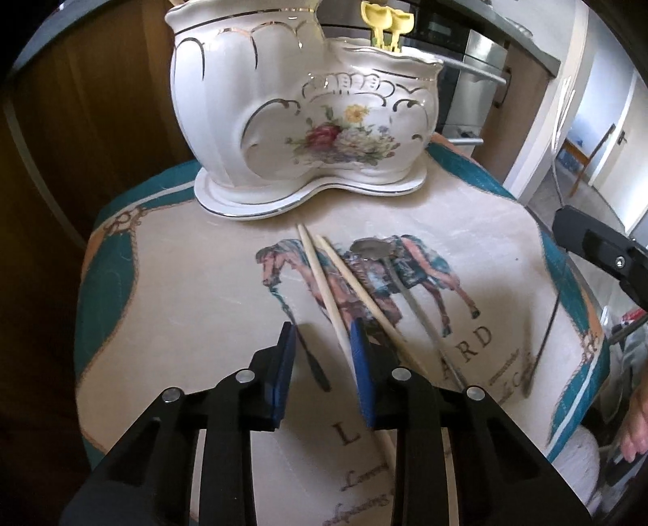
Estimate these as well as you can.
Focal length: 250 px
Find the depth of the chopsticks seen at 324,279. approx. 6 inches
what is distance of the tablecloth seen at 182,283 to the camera approx. 6 inches
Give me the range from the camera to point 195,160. approx. 8 inches
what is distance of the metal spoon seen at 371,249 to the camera approx. 6 inches
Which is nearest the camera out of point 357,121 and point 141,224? point 357,121
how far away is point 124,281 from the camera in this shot approx. 5 inches
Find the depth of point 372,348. approx. 4 inches
